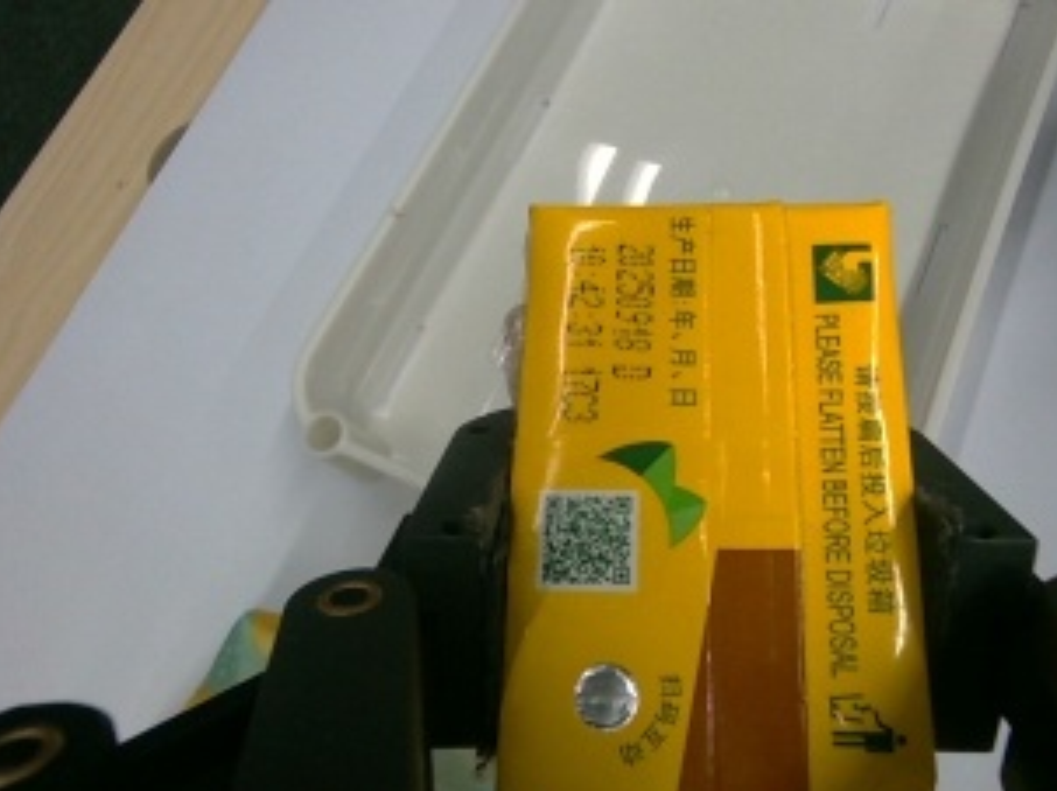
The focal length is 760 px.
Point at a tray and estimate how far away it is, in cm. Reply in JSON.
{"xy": [645, 99], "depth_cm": 32.7}
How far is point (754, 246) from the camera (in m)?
0.09
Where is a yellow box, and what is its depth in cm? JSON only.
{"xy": [715, 698], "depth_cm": 7.3}
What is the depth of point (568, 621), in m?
0.08
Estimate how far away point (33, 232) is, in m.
0.36
